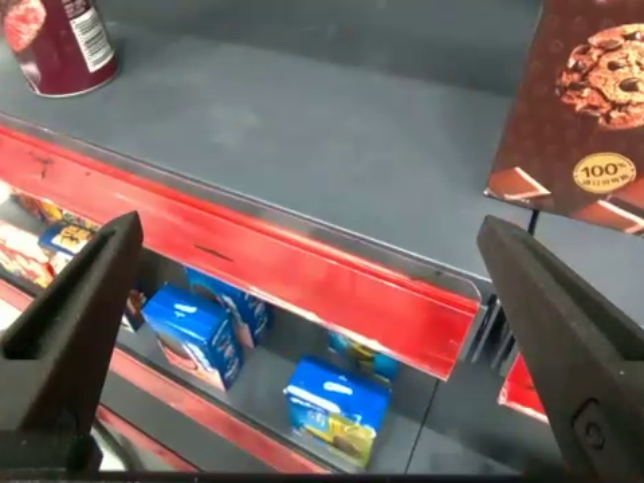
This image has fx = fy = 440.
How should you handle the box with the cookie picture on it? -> Grip it gently by its sides so the cardboard isn't crushed and whatever is inside doesn't break.
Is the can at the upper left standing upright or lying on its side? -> standing upright
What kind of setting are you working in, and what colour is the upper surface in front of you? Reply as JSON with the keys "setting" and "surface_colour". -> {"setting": "store-style shelves", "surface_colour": "dark grey"}
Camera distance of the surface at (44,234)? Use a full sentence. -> The picture puts the surface at (44,234) at a depth of 541 mm.
